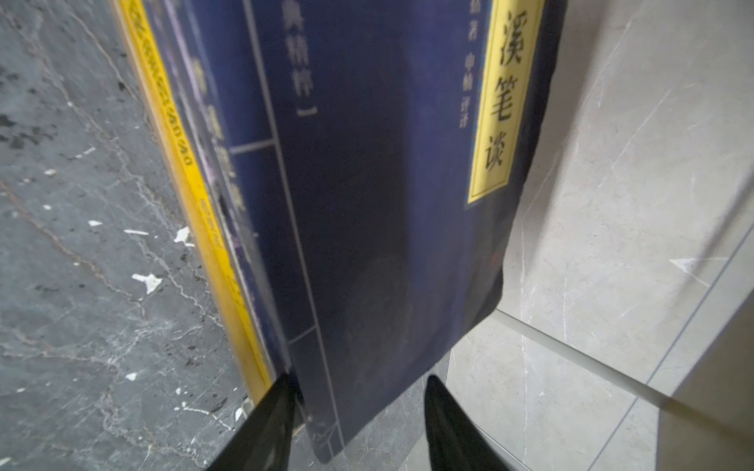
Query: What's the distance from the claw tips to the yellow label at (501, 123) (meters)? Round it. Number only.
Result: 0.10
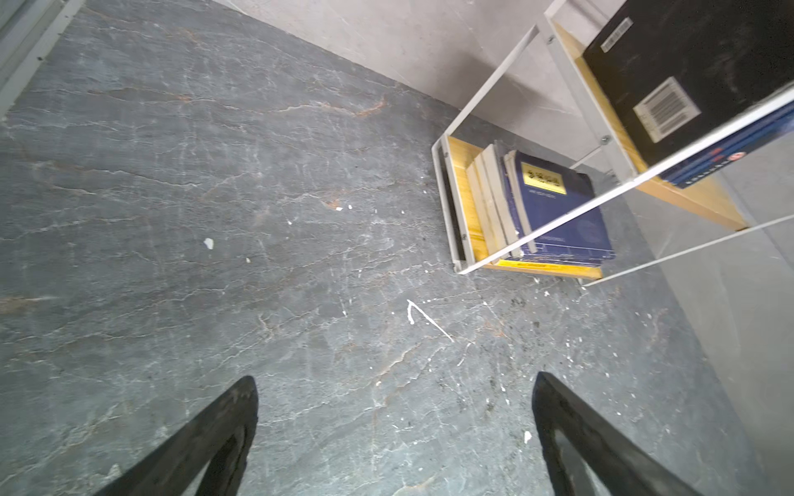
Query: What's the distance from the claw tips to the yellow title label at (539, 178) (meters)? Round it. Number only.
Result: 0.35
